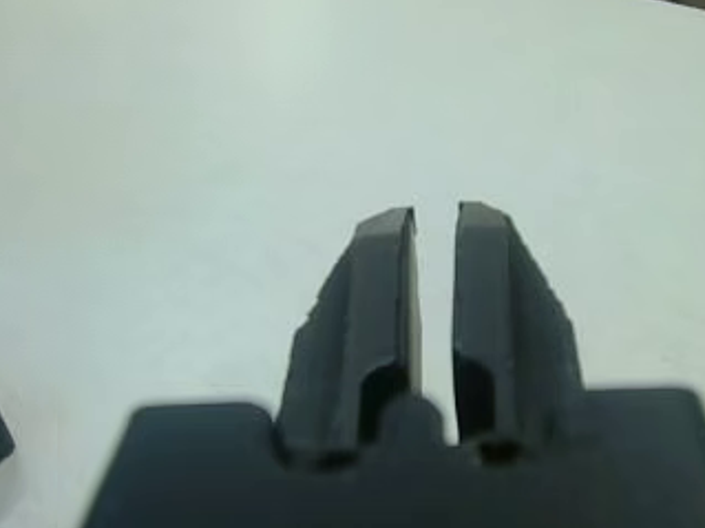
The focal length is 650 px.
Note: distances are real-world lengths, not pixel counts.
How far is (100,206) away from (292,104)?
122mm

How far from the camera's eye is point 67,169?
0.985 feet

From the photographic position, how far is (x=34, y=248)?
259 mm

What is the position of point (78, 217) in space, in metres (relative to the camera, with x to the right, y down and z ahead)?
(-0.107, -0.019, 0.274)

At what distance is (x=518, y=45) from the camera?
0.44 meters

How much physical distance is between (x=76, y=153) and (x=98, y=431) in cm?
15.9

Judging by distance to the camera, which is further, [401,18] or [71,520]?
[401,18]

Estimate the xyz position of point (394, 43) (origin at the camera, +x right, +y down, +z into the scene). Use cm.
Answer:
(2.8, -14.7, 43.2)

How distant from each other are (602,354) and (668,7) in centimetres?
41.8

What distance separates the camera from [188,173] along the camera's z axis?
30.3cm

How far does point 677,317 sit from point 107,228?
0.22 m

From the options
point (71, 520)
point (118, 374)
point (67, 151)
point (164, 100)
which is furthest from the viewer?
point (164, 100)

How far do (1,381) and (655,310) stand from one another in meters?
0.22

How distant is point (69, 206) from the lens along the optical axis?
27.9cm

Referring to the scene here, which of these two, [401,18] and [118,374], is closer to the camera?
[118,374]

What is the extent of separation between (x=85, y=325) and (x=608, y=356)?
0.581ft

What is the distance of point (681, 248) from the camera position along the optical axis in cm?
27.1

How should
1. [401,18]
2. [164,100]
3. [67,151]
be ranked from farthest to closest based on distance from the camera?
[401,18] > [164,100] > [67,151]

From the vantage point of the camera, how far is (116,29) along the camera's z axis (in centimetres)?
42.5

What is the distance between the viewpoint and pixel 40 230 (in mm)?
266

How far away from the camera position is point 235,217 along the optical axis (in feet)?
0.91

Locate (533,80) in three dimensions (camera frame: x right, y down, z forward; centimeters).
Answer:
(11.3, -11.5, 39.6)
